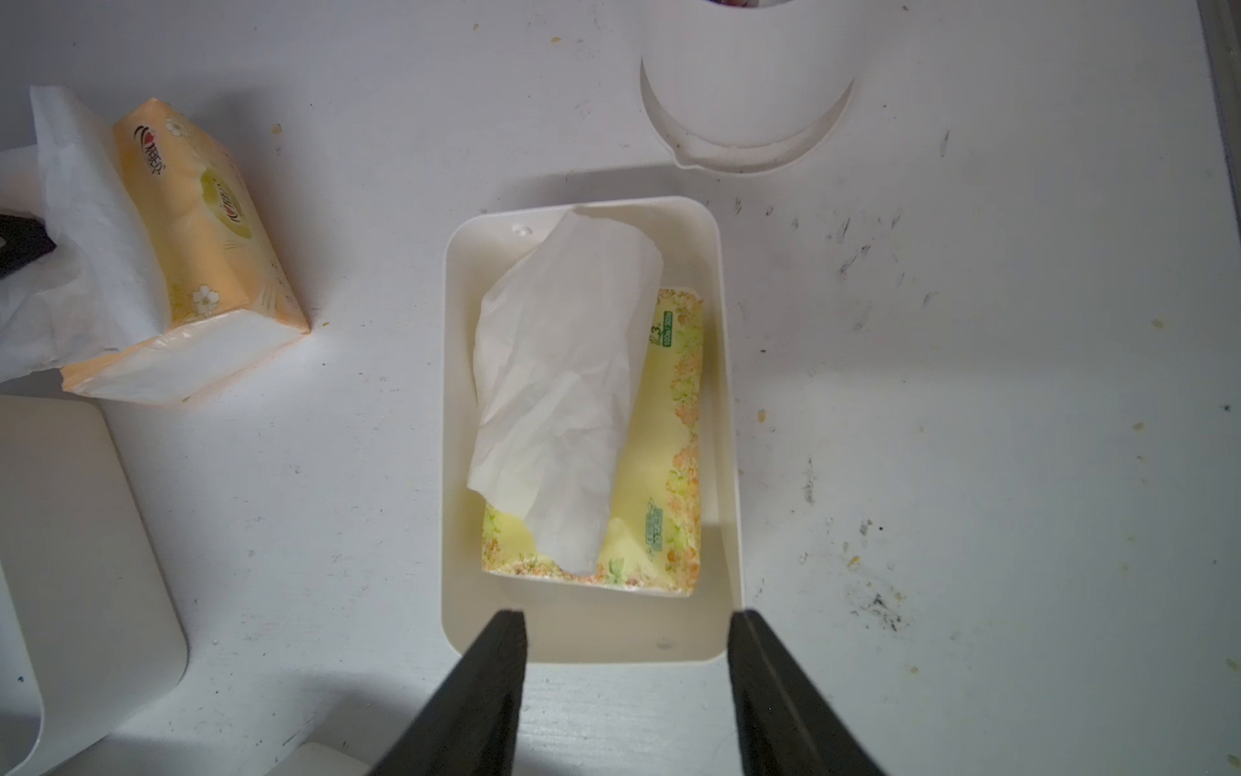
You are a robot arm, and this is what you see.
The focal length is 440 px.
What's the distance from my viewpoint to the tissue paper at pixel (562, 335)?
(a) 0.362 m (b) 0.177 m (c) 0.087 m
b

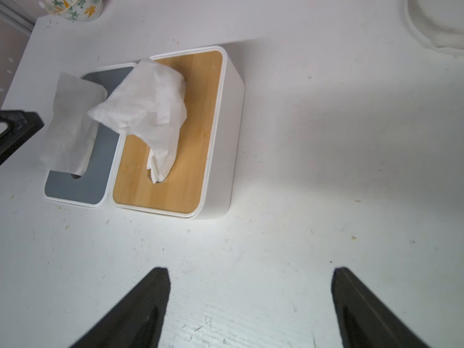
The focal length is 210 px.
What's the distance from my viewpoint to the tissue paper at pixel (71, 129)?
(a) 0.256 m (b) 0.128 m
a

